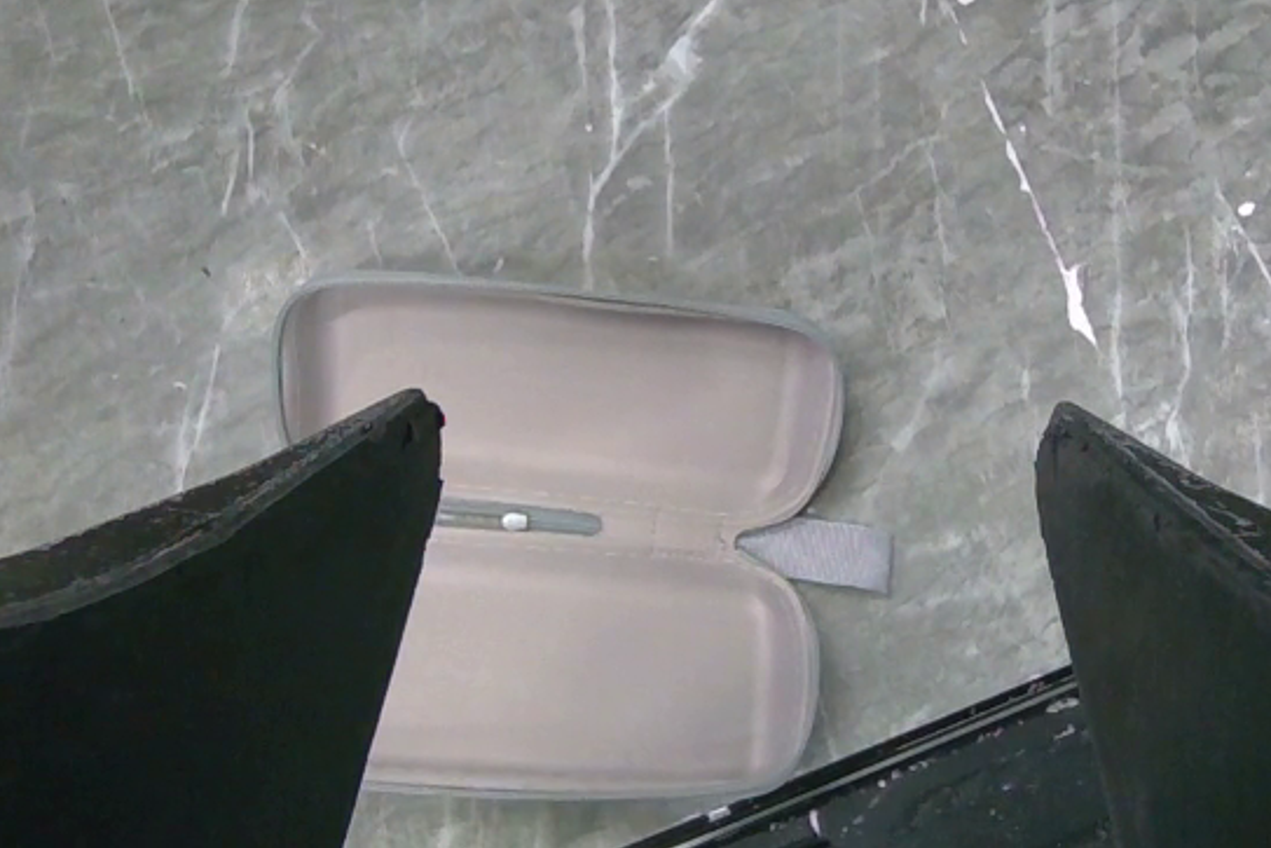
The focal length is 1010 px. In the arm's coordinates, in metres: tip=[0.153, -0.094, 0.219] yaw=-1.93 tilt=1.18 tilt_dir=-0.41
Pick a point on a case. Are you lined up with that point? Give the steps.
Case: at (607, 654)
Going straight down, the gripper lands at: (686, 519)
Gap right in the picture ≈ -0.025 m
Gap up in the picture ≈ -0.046 m
Picture right, in the arm's axes = (cos(yaw), sin(yaw)) = (cos(-1.93), sin(-1.93)) = (-0.352, -0.936)
Picture up, in the arm's axes = (-sin(yaw), cos(yaw)) = (0.936, -0.352)
Move = gap right * picture right + gap up * picture up = -0.025 * (-0.352, -0.936) + (-0.046) * (0.936, -0.352) = (-0.034, 0.040) m
Target = tip + move = (0.153, -0.094) + (-0.034, 0.040) = (0.119, -0.054) m
Length of the move = sqrt((-0.034)^2 + 0.040^2) = 0.052 m
Lined up (within 0.02 m)? 0.052 >= 0.02, so no
